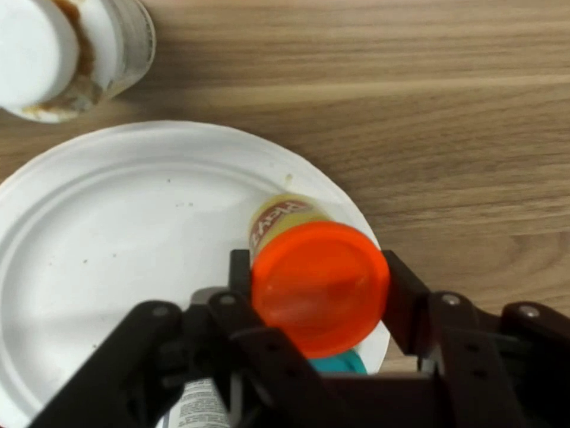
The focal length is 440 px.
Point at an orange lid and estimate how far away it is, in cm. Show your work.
Location: (319, 266)
Endpoints: (270, 241), (373, 328)
Apparent span = √((373 - 270)² + (328 - 241)²) = 135 px
Real span ≈ 4.9 cm
Depth = focal length × real span / apparent span = 440 × 4.9 / 135 = 16.0 cm
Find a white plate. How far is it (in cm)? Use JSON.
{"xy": [105, 230], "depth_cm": 21.4}
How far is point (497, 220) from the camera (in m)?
0.222
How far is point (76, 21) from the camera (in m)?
0.111
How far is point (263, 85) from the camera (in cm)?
19.3
